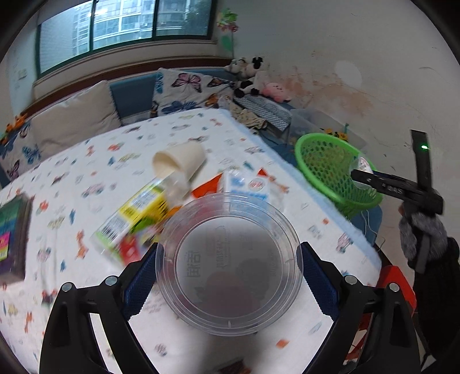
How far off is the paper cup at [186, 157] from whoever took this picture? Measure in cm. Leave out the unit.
27.5
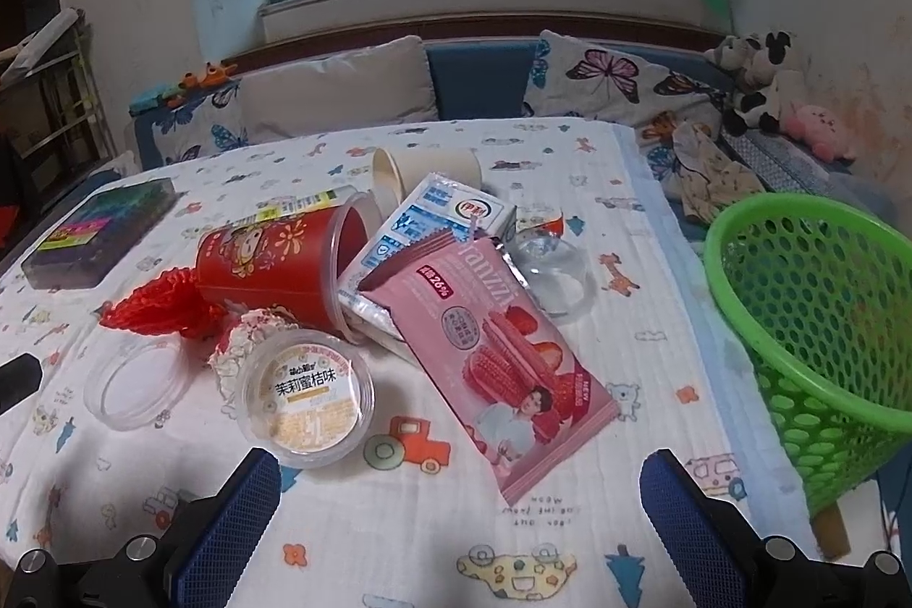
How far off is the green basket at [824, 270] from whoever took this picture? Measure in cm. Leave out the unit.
34.2
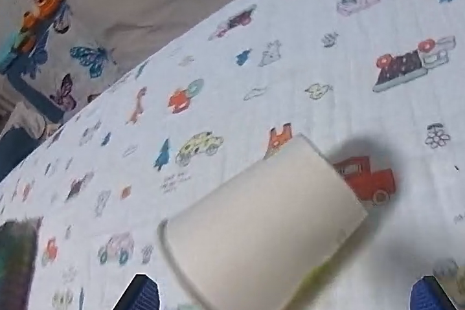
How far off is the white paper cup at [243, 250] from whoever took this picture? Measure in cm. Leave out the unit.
16.1
